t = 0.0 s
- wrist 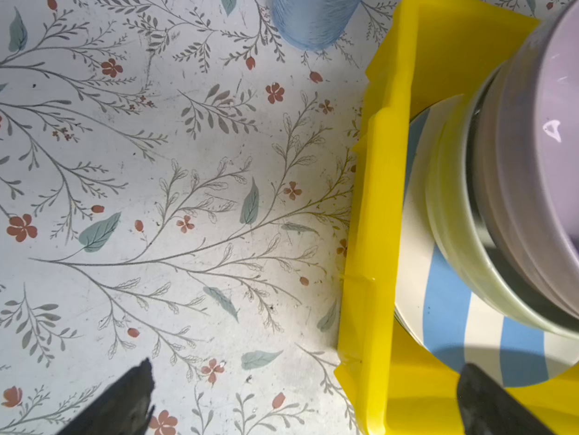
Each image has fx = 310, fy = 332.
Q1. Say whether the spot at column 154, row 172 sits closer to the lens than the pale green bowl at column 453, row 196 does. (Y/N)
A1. N

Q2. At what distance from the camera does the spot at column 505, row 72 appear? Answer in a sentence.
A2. I'd estimate 13.4 cm.

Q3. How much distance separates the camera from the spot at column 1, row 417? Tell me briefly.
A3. 21.8 cm, roughly.

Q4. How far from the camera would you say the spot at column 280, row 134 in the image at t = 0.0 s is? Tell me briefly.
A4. About 26.0 cm from the camera.

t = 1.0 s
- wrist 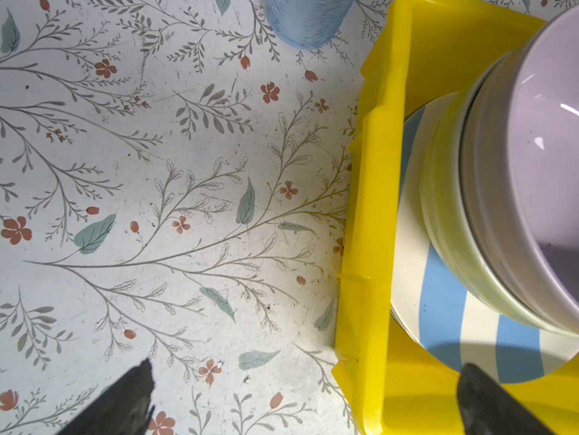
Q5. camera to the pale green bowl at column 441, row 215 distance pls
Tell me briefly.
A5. Depth: 16.5 cm.

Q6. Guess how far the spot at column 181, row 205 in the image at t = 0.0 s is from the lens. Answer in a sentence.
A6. The spot at column 181, row 205 in the image at t = 0.0 s sits about 24.4 cm away.

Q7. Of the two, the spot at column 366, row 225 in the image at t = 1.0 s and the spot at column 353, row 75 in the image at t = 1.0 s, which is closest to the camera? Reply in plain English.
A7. the spot at column 366, row 225 in the image at t = 1.0 s

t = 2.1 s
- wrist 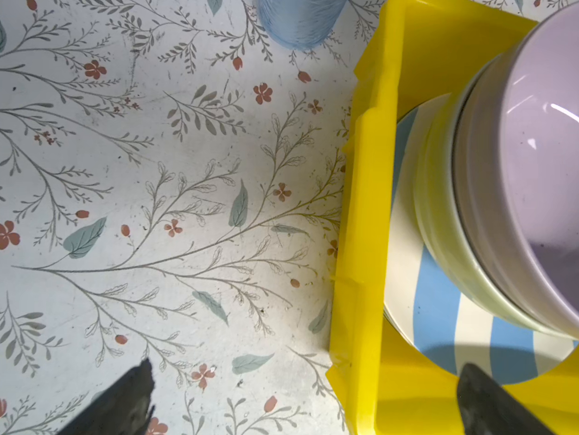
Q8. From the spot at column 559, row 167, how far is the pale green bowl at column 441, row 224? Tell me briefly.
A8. Around 9.3 cm, point to point.

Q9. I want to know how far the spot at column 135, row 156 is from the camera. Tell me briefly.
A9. Roughly 24.0 cm.

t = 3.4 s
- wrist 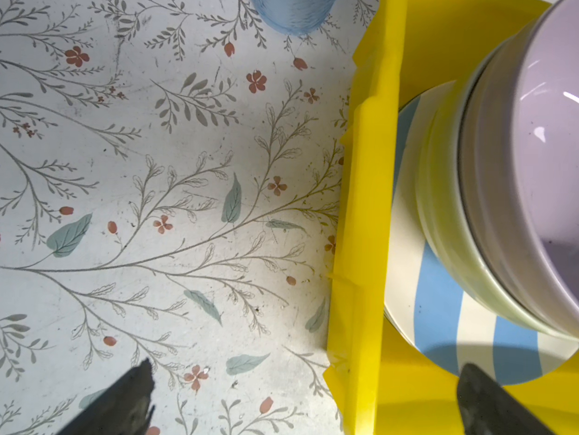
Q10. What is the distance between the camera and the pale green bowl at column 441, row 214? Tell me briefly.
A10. Roughly 15.0 cm.

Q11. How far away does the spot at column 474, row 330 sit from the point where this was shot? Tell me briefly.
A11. About 21.2 cm.

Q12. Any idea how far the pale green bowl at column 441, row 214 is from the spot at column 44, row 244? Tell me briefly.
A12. Approximately 24.8 cm.

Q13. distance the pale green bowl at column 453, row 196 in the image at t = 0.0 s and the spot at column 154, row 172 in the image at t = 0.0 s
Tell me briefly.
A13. Around 20.8 cm, point to point.

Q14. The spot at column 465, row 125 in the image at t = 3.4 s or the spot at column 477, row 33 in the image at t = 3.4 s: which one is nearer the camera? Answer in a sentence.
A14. The spot at column 465, row 125 in the image at t = 3.4 s is nearer the lens.

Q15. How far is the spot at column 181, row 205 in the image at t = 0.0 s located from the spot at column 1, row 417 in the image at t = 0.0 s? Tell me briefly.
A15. Just about 17.1 cm.

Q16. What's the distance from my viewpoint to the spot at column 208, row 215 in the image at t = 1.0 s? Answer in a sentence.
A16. It's 24.6 cm away.

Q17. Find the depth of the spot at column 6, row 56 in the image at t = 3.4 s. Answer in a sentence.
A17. The depth is 21.9 cm.

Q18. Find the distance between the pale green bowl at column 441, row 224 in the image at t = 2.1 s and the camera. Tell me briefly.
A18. Looks like 15.6 cm.

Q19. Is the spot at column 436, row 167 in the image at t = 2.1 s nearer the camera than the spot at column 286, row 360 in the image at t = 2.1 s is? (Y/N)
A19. Y

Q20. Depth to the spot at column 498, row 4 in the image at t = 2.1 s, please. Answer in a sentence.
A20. It's about 30.6 cm away.

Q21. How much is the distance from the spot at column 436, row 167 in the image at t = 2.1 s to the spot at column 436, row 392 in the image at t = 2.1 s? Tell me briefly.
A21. Close to 13.6 cm.

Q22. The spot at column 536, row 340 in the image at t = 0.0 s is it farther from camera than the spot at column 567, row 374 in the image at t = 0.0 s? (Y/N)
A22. N

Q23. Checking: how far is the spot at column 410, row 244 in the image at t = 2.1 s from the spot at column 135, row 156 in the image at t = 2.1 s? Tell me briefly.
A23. About 21.1 cm.

